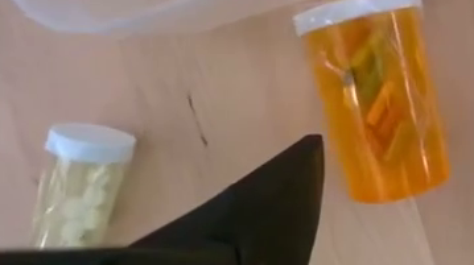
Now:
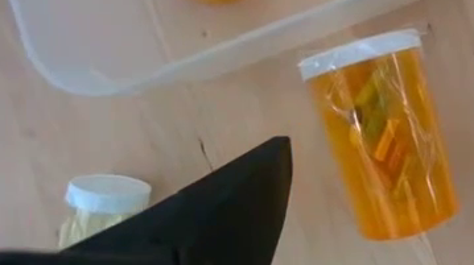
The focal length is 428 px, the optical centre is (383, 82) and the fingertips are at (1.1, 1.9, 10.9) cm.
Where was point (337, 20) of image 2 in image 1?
out of view
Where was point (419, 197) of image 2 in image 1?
[410, 162]
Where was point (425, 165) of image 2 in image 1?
[419, 131]
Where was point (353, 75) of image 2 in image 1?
[350, 33]
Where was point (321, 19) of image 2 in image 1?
out of view
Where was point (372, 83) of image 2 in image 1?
[370, 43]
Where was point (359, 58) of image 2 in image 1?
[357, 14]
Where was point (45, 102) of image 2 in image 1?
[23, 42]
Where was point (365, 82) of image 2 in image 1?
[362, 42]
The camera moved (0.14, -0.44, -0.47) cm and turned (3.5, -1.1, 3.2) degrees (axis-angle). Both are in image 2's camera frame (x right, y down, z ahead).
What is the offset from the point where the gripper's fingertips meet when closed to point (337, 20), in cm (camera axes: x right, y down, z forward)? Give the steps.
Match in image 1: out of view, so can't triangulate
Depth ≈ 16.7 cm
Right of the camera = (x - centre x) × depth / focal length = (337 - 383) × 16.7 / 428 = -1.8 cm
Down from the camera = (y - centre y) × depth / focal length = (20 - 82) × 16.7 / 428 = -2.4 cm
Offset = (right, down, depth) - fingertips = (-1.8, -2.4, 16.7) - (1.1, 1.9, 10.9) = (-2.9, -4.3, 5.8) cm
Would closing now pinch that exact spot? no
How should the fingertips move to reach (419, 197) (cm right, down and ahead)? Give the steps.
Match in image 1: (410, 162)
Lens distortion: small
Without the rotation = (410, 162) rotated by (-3.5, 1.1, -3.2) degrees = (424, 188)
Shift in y = 188 - 197 = -9 px, too small to triangulate
Depth ≈ 14.1 cm
Right of the camera = (x - centre x) × depth / focal length = (419 - 383) × 14.1 / 428 = 1.2 cm
Down from the camera = (y - centre y) × depth / focal length = (197 - 82) × 14.1 / 428 = 3.8 cm
Offset = (right, down, depth) - fingertips = (1.2, 3.8, 14.1) - (1.1, 1.9, 10.9) = (0.1, 1.9, 3.2) cm
Would closing now pinch that exact spot? no
